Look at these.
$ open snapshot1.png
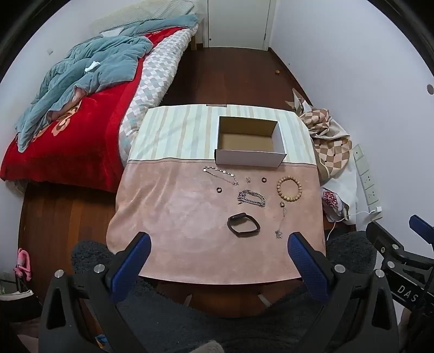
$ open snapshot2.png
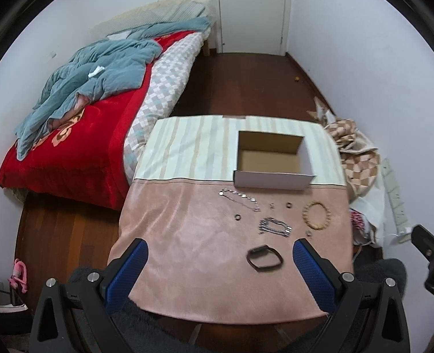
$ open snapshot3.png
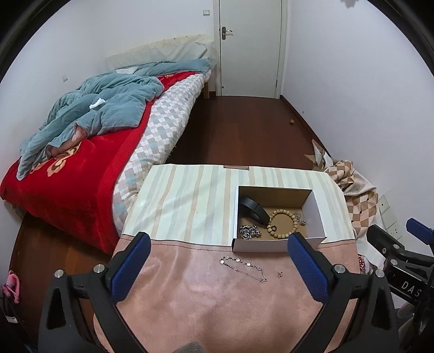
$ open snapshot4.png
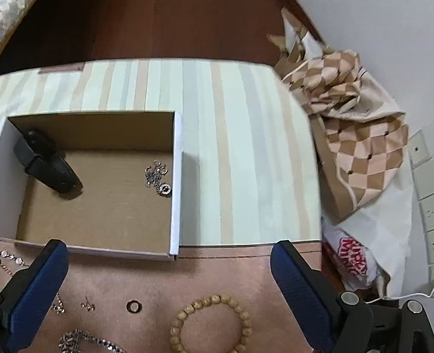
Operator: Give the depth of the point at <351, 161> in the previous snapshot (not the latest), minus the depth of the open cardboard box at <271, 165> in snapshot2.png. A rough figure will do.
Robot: 0.25 m
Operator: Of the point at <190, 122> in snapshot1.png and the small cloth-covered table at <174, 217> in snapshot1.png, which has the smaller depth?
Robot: The small cloth-covered table at <174, 217> in snapshot1.png
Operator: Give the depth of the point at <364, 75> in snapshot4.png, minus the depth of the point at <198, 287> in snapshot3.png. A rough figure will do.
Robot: 0.40 m
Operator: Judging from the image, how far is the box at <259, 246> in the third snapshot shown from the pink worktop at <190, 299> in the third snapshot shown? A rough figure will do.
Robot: 0.16 m
